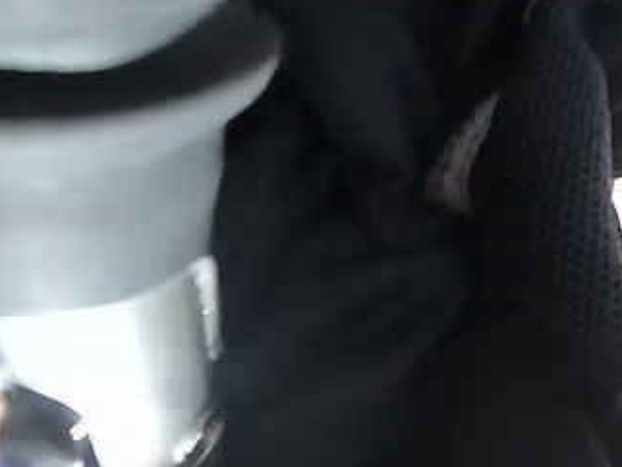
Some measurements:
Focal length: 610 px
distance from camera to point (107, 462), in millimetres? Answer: It's roughly 98 mm from the lens.
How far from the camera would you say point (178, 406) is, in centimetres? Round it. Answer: It's 9 cm away.
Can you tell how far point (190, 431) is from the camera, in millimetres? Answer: 96 mm or so.
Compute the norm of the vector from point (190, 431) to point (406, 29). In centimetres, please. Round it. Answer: That's roughly 7 cm.
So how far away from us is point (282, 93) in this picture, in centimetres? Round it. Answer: I'd say 9 cm.
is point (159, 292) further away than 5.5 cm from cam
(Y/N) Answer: Y
